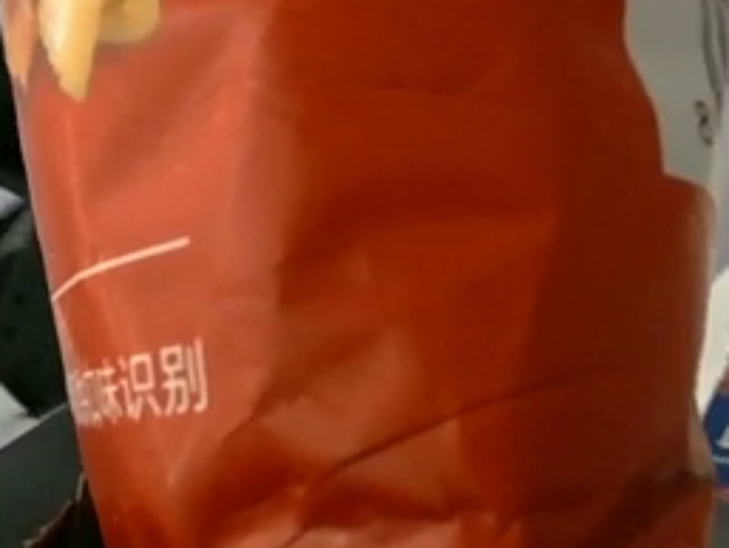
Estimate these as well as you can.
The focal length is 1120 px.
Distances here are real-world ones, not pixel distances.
The Euclidean distance from the point at (290, 137) to the point at (160, 339) measures 1.6 cm.
From the look of it, the point at (568, 41) is 7.4 cm from the camera.
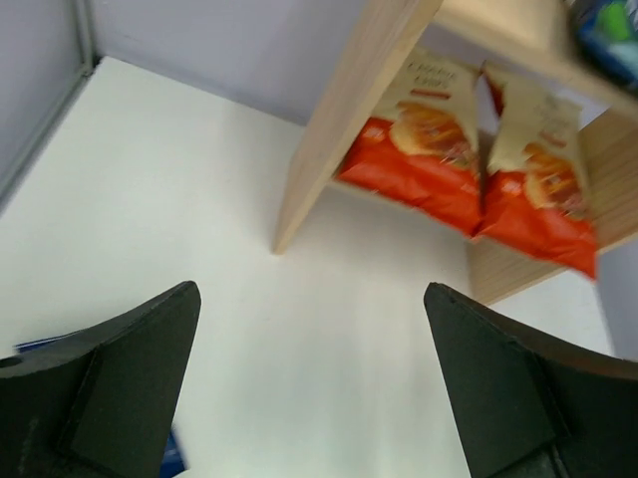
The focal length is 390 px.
The Euclidean distance from the point at (83, 310) to the point at (358, 145) measures 39.5 cm.
From the look of it, the point at (304, 91) is 72.9 cm from the camera.
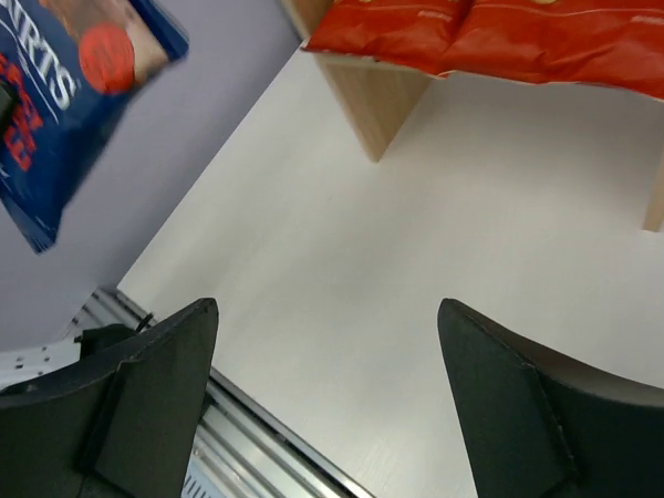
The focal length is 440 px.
The Euclidean distance from the point at (97, 495) to the point at (388, 111) measures 67.1 cm.
From the look of it, the point at (364, 276) is 60.6 cm from the camera.
